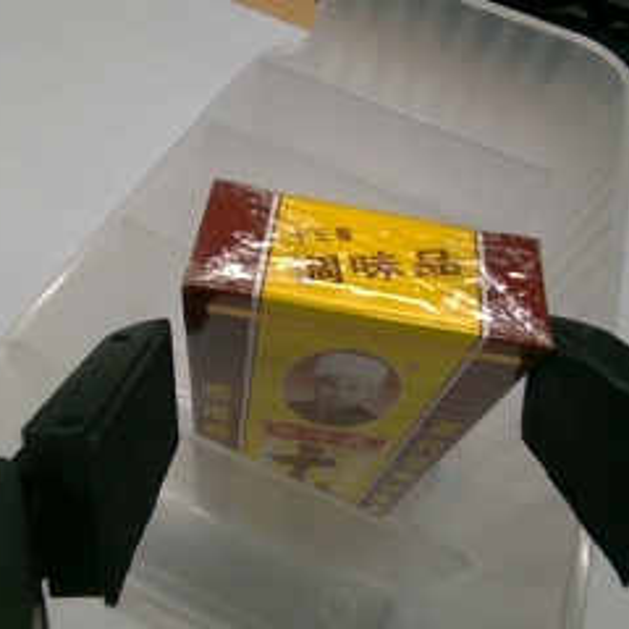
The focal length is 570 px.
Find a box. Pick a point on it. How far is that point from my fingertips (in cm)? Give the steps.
Where the fingertips would meet: at (348, 347), depth ≈ 11.2 cm
Box: at (368, 328), depth ≈ 8.1 cm
Forward = object depth - fingertip depth = 8.1 - 11.2 = -3.1 cm
Right of the fingertips ≈ 0.0 cm
Down from the fingertips ≈ -0.4 cm
Total distance = √(forward² + right² + down²) = √((-3.1)² + 0.0² + (-0.4)²) = 3.1 cm
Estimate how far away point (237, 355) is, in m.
0.087
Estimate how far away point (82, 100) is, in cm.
29.2
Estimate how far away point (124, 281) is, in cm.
18.8
